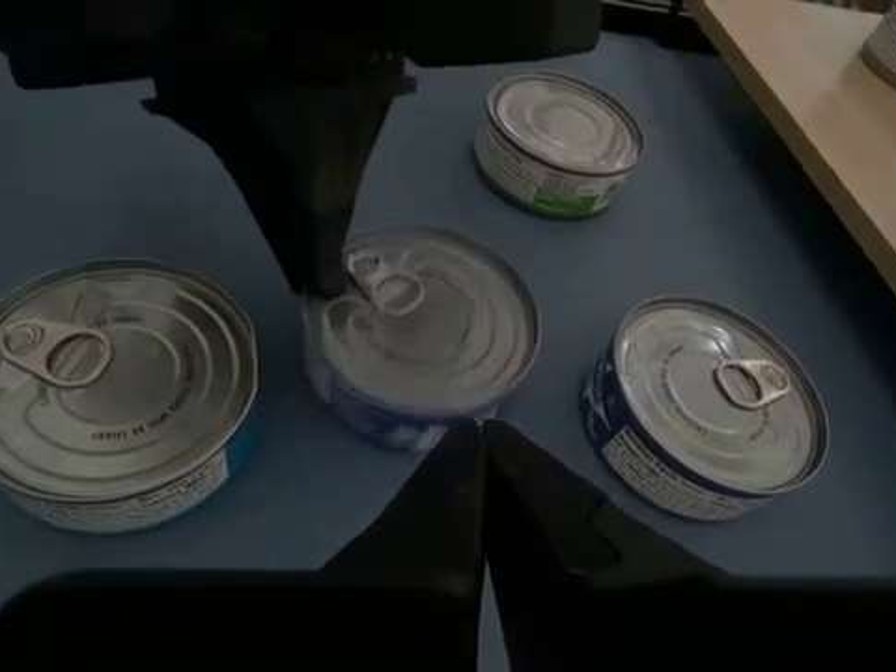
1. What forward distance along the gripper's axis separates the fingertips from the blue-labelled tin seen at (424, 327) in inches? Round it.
4 in more.
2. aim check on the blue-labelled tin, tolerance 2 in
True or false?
True
